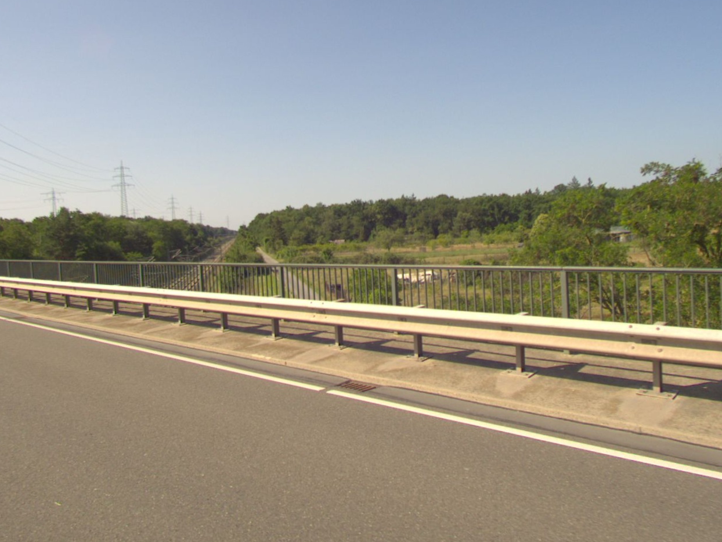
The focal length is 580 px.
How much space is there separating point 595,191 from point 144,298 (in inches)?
441

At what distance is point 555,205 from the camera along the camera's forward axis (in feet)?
53.2

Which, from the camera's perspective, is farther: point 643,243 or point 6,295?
point 6,295

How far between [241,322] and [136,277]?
14.6 ft

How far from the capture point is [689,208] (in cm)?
1172

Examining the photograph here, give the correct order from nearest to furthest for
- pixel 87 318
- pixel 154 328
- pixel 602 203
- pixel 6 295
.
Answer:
pixel 154 328 → pixel 87 318 → pixel 602 203 → pixel 6 295

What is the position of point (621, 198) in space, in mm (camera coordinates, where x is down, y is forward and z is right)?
(-1711, 14043, 6277)

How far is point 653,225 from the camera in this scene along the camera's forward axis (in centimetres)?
1178

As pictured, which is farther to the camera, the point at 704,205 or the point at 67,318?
the point at 67,318

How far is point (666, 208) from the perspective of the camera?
13090mm

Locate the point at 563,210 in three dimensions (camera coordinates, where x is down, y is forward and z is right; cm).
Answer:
(-157, 1546, 538)

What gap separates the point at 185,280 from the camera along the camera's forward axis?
1181 centimetres

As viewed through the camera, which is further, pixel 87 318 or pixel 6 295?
pixel 6 295

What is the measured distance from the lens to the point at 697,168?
11416 mm

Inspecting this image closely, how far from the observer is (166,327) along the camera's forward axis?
1027 cm

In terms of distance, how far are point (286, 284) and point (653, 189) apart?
305 inches

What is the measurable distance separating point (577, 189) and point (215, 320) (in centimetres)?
1094

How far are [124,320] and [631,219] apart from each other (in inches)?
450

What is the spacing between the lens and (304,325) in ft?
31.2

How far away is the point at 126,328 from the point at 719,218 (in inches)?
442

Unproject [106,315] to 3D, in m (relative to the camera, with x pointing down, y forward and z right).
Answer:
(0.92, 12.42, -5.49)

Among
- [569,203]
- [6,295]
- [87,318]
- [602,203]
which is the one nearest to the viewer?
[87,318]

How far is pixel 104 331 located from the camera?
10.7 meters
